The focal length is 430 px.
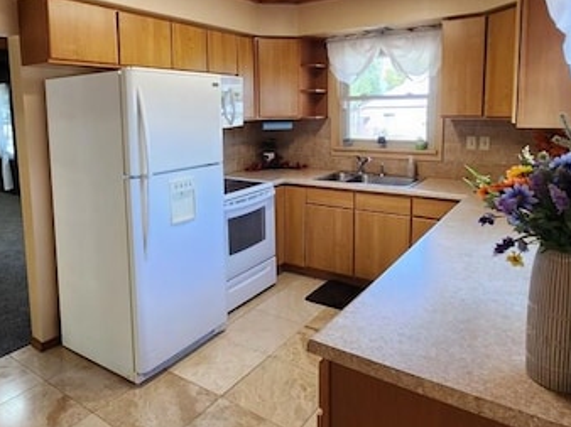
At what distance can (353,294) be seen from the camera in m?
3.60

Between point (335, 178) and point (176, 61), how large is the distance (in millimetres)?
1754

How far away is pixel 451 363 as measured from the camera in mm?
1139

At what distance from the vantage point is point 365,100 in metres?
3.93

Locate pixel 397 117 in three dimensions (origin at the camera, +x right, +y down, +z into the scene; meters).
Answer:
(1.00, -0.90, 3.83)

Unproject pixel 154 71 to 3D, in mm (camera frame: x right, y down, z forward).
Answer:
(-719, -785, 2210)

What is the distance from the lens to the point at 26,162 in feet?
8.25

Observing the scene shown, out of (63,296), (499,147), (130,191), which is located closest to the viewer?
(130,191)

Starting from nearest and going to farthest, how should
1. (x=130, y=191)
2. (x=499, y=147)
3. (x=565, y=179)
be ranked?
(x=565, y=179) → (x=130, y=191) → (x=499, y=147)

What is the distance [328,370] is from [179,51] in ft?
8.04

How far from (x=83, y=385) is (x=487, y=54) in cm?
328

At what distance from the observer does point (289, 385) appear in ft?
8.20

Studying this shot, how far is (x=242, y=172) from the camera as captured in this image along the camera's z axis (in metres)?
4.14

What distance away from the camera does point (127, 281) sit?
2381 mm

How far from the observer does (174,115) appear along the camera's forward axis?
237 centimetres

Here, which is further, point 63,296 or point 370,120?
point 370,120

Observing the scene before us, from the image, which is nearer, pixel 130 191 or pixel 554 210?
pixel 554 210

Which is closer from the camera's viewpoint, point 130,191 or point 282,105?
point 130,191

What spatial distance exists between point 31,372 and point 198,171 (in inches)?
59.6

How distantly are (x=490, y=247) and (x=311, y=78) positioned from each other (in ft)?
8.41

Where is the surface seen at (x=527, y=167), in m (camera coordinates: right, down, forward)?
(0.59, -0.12, 1.07)

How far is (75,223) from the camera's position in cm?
253

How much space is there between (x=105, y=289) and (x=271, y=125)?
232 centimetres
